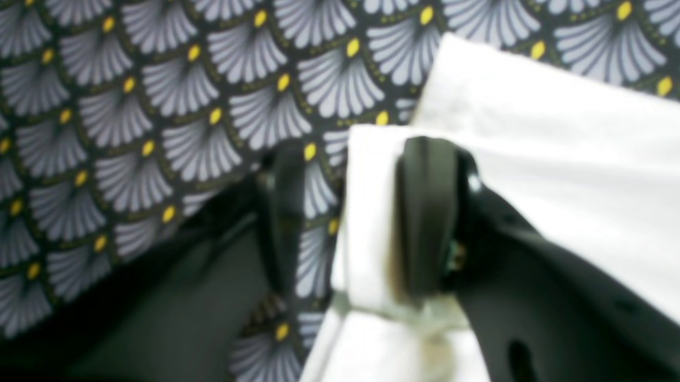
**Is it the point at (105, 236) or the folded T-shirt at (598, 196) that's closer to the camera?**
folded T-shirt at (598, 196)

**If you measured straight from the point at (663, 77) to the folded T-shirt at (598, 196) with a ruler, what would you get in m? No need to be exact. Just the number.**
0.05

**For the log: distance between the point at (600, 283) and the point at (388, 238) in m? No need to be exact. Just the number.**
0.06

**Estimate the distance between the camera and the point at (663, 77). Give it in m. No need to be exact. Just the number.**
0.11

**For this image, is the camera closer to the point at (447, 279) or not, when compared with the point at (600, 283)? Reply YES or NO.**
NO

